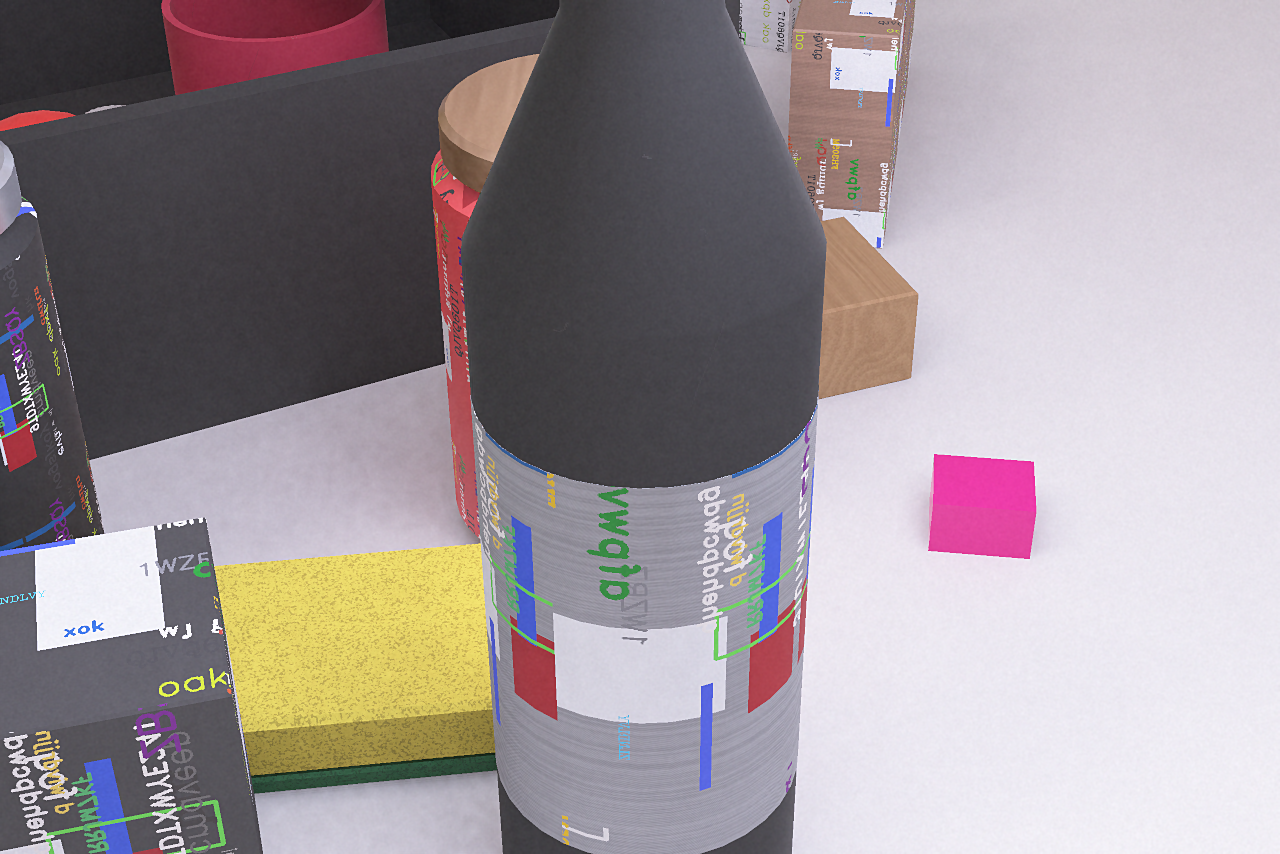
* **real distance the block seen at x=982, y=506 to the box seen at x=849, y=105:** 8.0 in.
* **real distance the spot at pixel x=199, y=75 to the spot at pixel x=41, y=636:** 12.6 in.
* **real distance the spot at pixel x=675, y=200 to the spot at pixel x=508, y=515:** 3.3 in.
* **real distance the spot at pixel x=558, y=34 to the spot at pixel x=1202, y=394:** 15.2 in.
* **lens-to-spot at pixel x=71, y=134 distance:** 23.1 in.
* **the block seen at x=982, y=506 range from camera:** 23.4 in.
